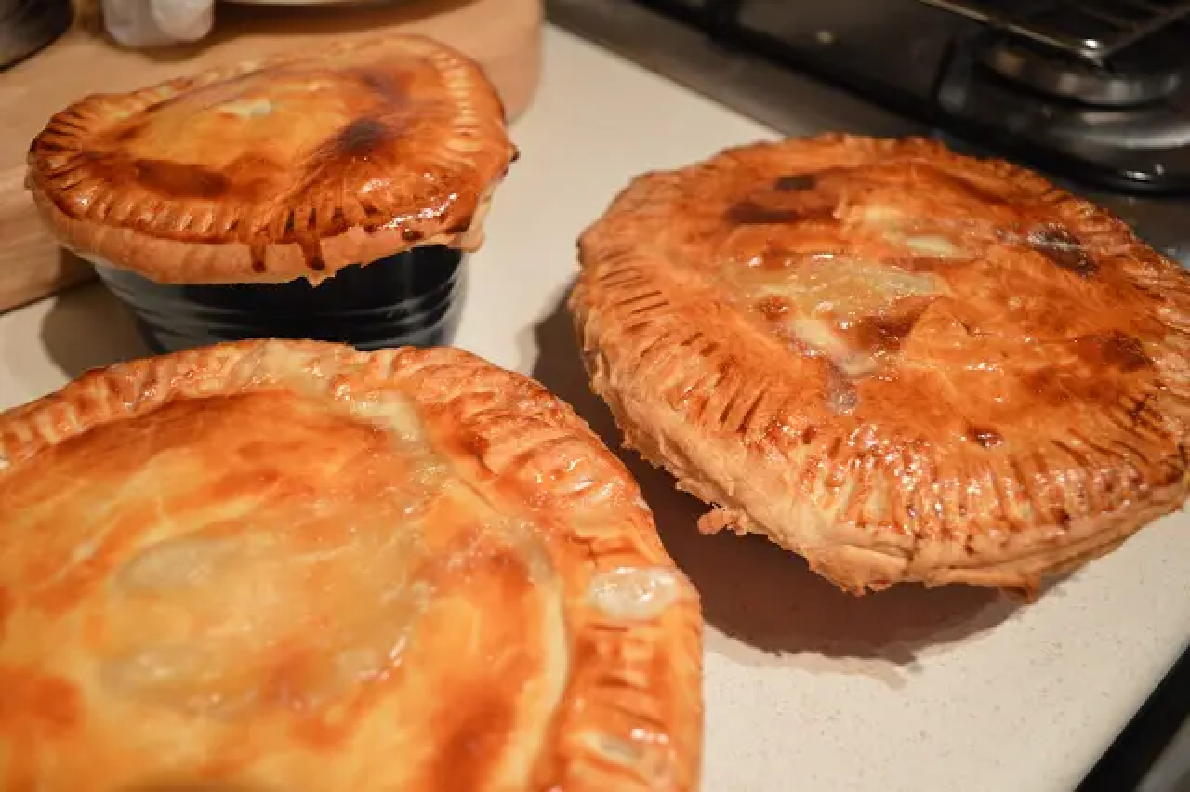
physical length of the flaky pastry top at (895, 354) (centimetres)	16.3
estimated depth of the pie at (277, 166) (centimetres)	44.9
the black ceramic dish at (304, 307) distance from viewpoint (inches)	17.6
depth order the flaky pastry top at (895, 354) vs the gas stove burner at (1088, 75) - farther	gas stove burner
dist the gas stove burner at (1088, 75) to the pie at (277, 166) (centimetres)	29.3
